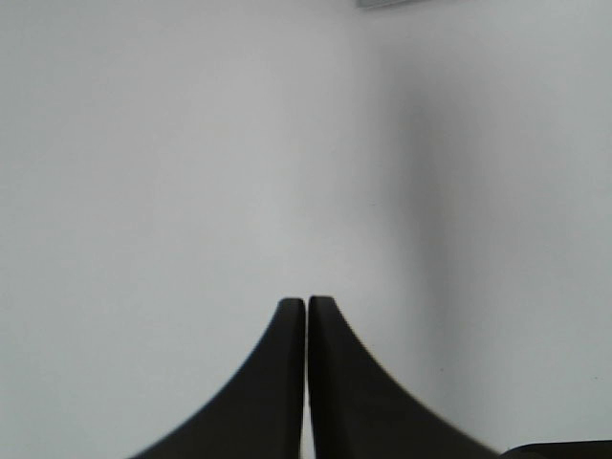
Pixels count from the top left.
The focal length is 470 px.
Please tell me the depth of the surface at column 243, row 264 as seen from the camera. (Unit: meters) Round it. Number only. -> 0.33
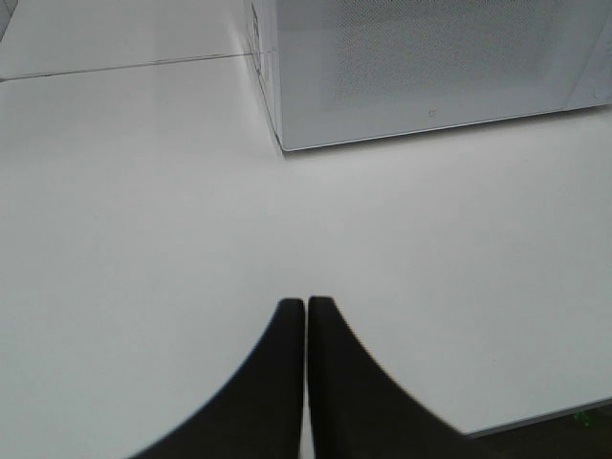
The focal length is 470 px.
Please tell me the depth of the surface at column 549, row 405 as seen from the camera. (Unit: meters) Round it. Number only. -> 0.34
